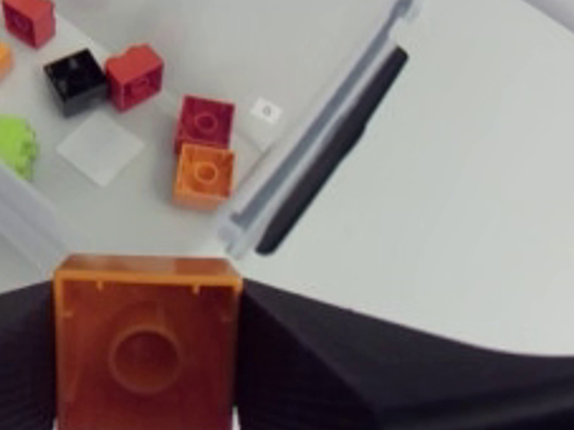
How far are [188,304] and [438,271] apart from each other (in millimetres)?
295

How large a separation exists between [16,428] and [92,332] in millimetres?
24

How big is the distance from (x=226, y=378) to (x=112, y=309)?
22mm

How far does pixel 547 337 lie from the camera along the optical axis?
0.363m

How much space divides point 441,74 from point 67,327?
397 mm

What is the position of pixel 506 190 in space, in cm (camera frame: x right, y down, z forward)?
(16.2, -1.3, 40.1)

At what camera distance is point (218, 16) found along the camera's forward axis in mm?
296

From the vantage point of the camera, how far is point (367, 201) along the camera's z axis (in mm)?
368

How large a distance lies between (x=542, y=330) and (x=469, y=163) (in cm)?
12.9

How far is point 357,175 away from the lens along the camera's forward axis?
373 mm

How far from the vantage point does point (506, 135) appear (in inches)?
16.61

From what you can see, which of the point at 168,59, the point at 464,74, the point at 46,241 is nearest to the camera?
the point at 46,241

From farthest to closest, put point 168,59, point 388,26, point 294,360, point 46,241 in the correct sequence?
point 168,59 > point 388,26 > point 46,241 > point 294,360

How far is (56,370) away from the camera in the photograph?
0.286ft

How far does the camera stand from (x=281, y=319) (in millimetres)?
74

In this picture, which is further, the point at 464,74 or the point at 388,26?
the point at 464,74

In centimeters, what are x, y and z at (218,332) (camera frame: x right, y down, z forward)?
(-1.0, 1.9, 9.2)

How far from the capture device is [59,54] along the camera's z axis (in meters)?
0.351

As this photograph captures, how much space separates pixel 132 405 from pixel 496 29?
1.560ft

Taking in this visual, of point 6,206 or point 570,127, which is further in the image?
point 570,127

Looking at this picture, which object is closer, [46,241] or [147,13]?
[46,241]

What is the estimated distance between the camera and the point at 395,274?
13.89 inches

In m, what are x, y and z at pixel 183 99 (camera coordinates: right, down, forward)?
(-0.066, -0.074, 0.359)
